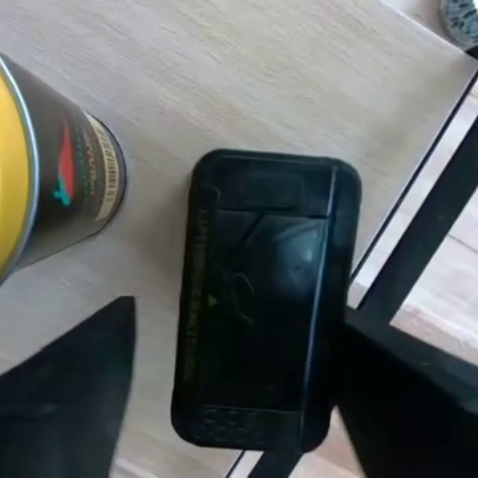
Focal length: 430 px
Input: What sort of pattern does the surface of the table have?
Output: It has a pale, fine-streaked wood-grain look.
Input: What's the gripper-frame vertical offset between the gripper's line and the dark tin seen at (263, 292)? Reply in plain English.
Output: Offset is 1.6 cm up.
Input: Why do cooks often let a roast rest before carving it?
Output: Resting helps the meat hold on to its juices, so less runs out when it's cut.
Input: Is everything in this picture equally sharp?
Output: No, the image is rather soft overall, and the dark gripper fingers near the bottom are especially blurry.
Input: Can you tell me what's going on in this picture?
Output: A camera looks down past dark gripper fingers at a black rectangular case and a can with a yellow lid on a pale wood-look tabletop.
